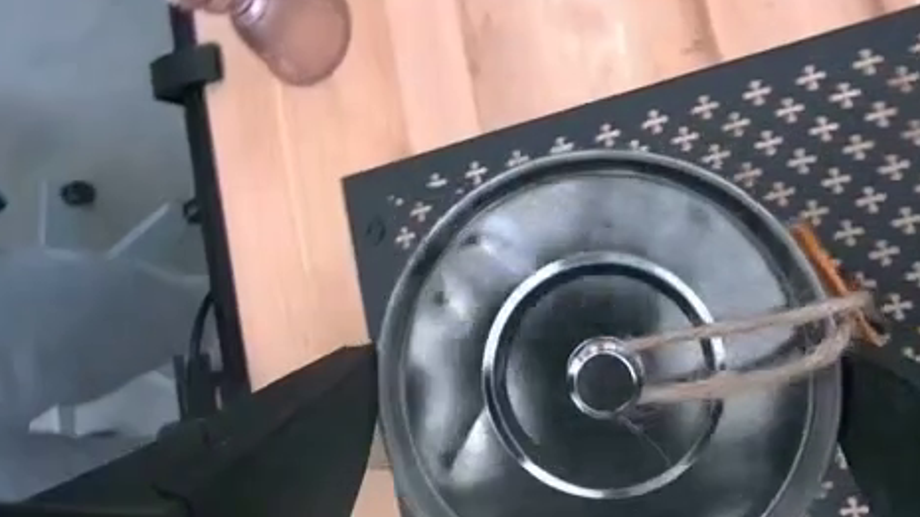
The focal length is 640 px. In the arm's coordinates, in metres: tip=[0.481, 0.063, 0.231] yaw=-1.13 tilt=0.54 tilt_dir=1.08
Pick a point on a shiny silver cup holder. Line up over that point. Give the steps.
Shiny silver cup holder: pixel (600, 371)
Where the gripper would land: (607, 363)
Gap right in the picture ≈ 0.000 m
Gap up in the picture ≈ 0.000 m
Picture right, in the arm's axes = (cos(yaw), sin(yaw)) = (cos(-1.13), sin(-1.13)) = (0.427, -0.904)
Picture up, in the arm's axes = (-sin(yaw), cos(yaw)) = (0.904, 0.427)
Move = gap right · picture right + gap up · picture up = 0.000 · (0.427, -0.904) + 0.000 · (0.904, 0.427) = (0.000, 0.000) m
New position = tip + move = (0.481, 0.063) + (0.000, 0.000) = (0.481, 0.063) m
Length of the move = √(0.000² + 0.000²) = 0.000 m
Lined up before moving (within 0.02 m)? 0.000 < 0.02, so yes
